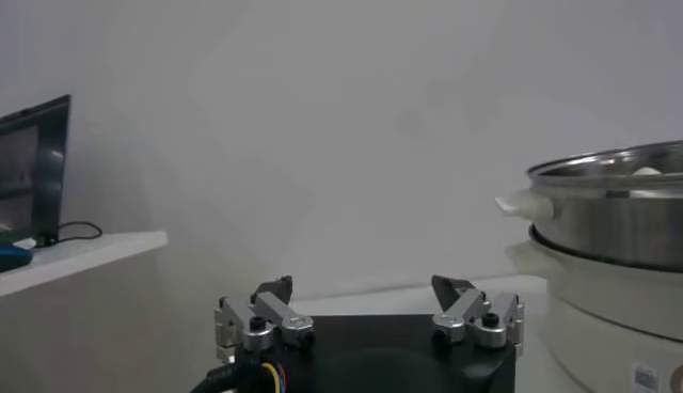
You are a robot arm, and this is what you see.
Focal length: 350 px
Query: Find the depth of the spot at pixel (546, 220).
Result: 33.5 cm
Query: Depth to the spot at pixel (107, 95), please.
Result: 71.6 cm
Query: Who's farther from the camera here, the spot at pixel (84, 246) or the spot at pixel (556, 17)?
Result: The spot at pixel (556, 17)
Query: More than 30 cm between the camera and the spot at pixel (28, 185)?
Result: Yes
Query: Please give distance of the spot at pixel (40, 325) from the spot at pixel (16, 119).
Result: 49.2 cm
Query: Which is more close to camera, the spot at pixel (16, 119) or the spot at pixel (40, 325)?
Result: The spot at pixel (16, 119)
